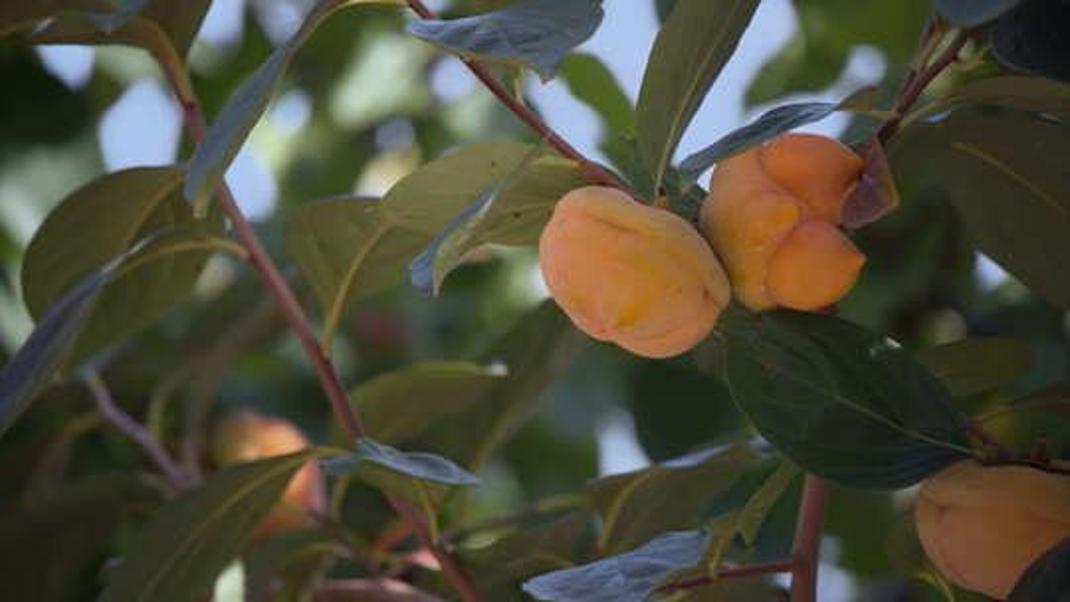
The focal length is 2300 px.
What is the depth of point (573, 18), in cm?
71.2
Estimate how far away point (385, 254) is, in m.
0.980
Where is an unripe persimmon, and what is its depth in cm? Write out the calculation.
Pixel: (631, 272)
Opposite edges: (551, 220), (712, 325)
Span in the image = √((712 − 551)² + (325 − 220)²) = 192 px
True span ≈ 5.9 cm
Depth = focal length × true span ÷ span in the image = 2300 × 5.9 ÷ 192 = 70.7 cm
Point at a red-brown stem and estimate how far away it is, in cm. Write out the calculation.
Pixel: (728, 575)
Opposite edges: (658, 589), (791, 563)
Span in the image = √((791 − 658)² + (589 − 563)²) = 136 px
True span ≈ 4.6 cm
Depth = focal length × true span ÷ span in the image = 2300 × 4.6 ÷ 136 = 77.8 cm
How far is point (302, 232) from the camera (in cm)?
96.8
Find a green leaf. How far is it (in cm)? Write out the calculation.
Pixel: (841, 399)
Opposite edges: (722, 331), (956, 460)
Span in the image = √((956 − 722)² + (460 − 331)²) = 267 px
True span ≈ 8.6 cm
Depth = focal length × true span ÷ span in the image = 2300 × 8.6 ÷ 267 = 74.1 cm
